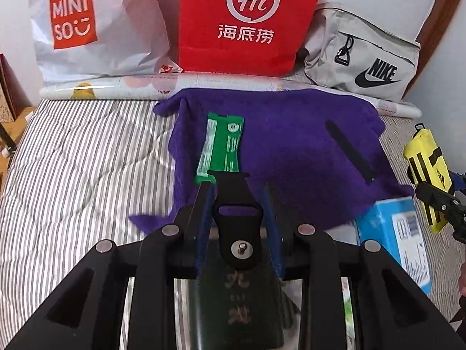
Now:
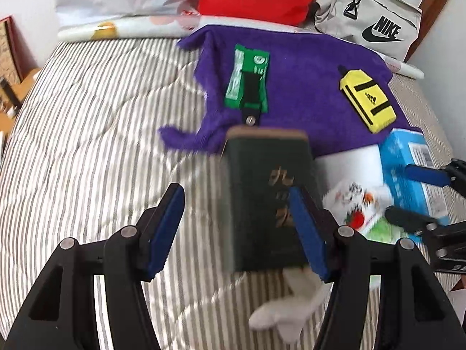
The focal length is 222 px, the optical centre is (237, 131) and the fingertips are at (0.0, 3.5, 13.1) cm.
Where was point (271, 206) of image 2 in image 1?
[225, 307]
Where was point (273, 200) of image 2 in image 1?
[227, 302]
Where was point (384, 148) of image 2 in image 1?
[365, 221]
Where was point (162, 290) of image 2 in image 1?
out of view
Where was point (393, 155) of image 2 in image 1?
[373, 228]
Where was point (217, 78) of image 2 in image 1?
[188, 153]
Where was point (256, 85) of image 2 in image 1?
[228, 158]
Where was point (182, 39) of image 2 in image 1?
[159, 103]
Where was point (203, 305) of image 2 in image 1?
out of view
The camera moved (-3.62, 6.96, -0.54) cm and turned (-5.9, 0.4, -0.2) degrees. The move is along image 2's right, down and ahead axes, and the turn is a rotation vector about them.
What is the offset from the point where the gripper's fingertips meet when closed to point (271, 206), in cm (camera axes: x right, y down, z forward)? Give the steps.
Match in image 1: (225, 307)
Lens distortion: too large to triangulate
Estimated depth ≈ 15.6 cm
Right of the camera ≈ 2.5 cm
Down from the camera ≈ 5.5 cm
Offset = (right, down, depth) - fingertips = (2.5, 5.5, 15.6) - (0.0, 3.5, 13.1) = (2.5, 2.0, 2.5) cm
Between the fingers? no
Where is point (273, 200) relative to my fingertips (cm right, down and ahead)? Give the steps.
Match in image 1: (227, 302)
Lens distortion: too large to triangulate
Estimated depth ≈ 15.9 cm
Right of the camera ≈ 2.7 cm
Down from the camera ≈ 5.1 cm
Offset = (right, down, depth) - fingertips = (2.7, 5.1, 15.9) - (0.0, 3.5, 13.1) = (2.7, 1.6, 2.8) cm
Between the fingers? no
